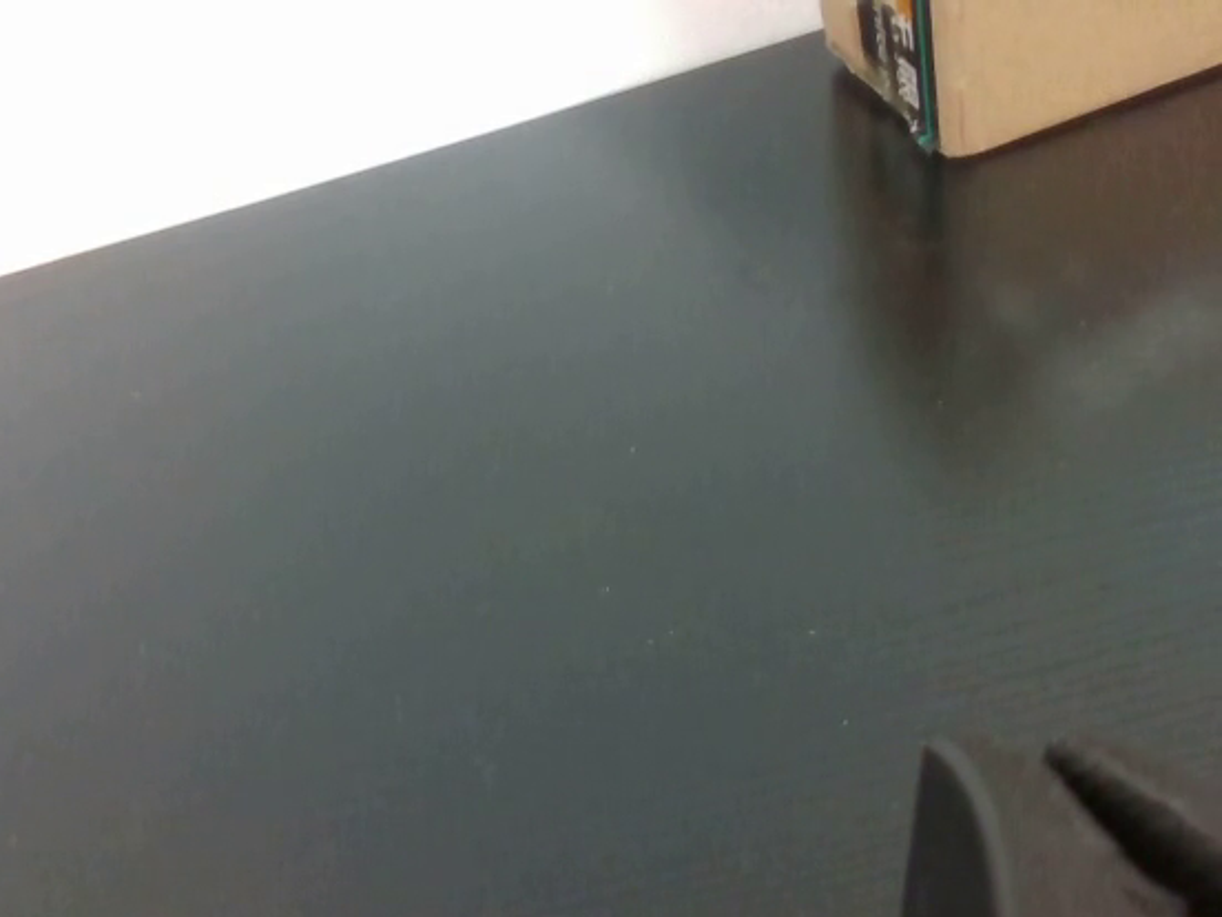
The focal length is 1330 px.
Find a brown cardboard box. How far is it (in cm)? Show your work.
Pixel: (1046, 67)
Opposite edges: (857, 78), (1185, 78)
Size in pixels = 1185 - 857 = 328 px
Actual size ≈ 10.7 cm
Distance = focal length * actual size / size in pixels = 1330 * 10.7 / 328 = 43.4 cm
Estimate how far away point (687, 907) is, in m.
0.275
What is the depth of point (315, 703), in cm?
34.8
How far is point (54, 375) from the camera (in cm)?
52.7
